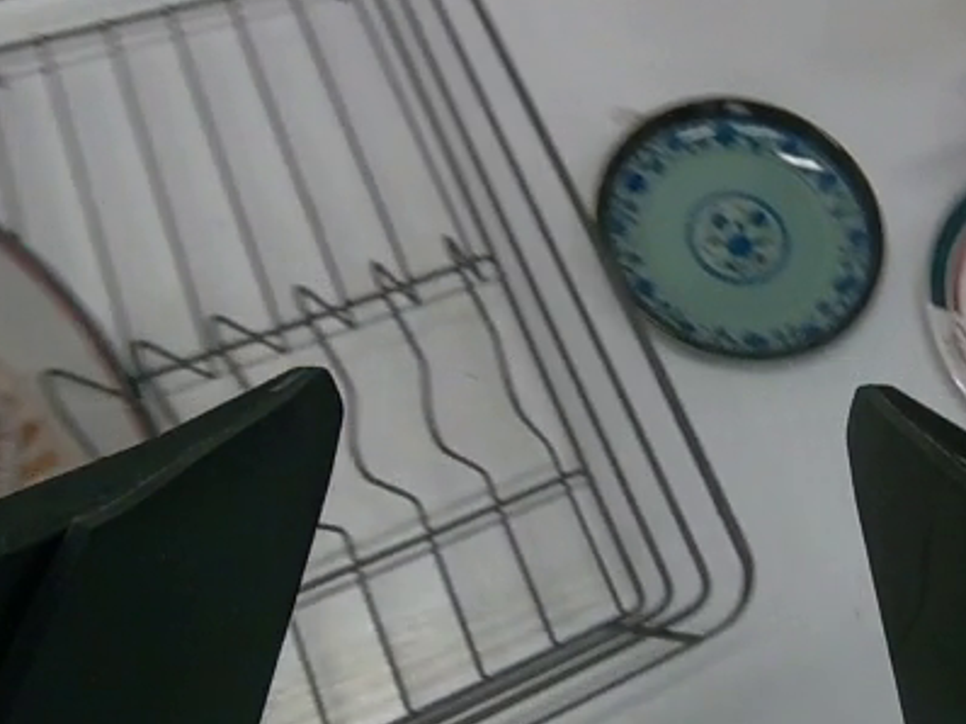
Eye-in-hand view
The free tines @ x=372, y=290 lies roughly 32.7 centimeters from the fingertips.
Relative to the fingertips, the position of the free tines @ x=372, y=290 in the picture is higher.
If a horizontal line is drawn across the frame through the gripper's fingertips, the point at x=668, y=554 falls below it.
